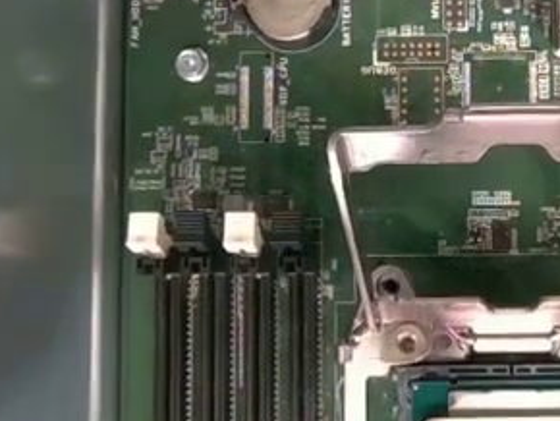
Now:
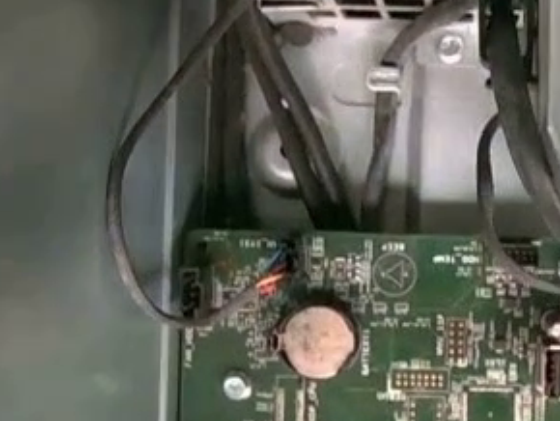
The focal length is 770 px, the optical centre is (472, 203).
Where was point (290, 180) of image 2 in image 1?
out of view
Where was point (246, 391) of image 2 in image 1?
[203, 69]
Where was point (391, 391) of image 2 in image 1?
[377, 63]
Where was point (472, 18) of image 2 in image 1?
out of view
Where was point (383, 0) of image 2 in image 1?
out of view
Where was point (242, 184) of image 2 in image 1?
out of view
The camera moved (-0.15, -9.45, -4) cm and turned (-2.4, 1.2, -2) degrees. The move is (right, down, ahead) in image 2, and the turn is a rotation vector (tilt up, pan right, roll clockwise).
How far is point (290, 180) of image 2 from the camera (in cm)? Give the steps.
In image 1: out of view, so can't triangulate
Depth by eye: about 23.3 cm
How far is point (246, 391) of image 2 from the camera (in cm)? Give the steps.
In image 1: (203, 69)
Lens distortion: small
Corrected for the turn = (203, 69) rotated by (2.4, -1.2, 2) degrees = (188, 25)
Parallax in y = 25 - 391 = -366 px
Pixels from centre = 25 - 203 = -178 px
Depth = (focal length * move down - pixels from centre * move ahead) / parallax = (770 * (-9.45) - (-178) * (-4)) / (-366) = (-7276.5 - 712) / (-366) = -7988.5 / (-366) = 21.8 cm
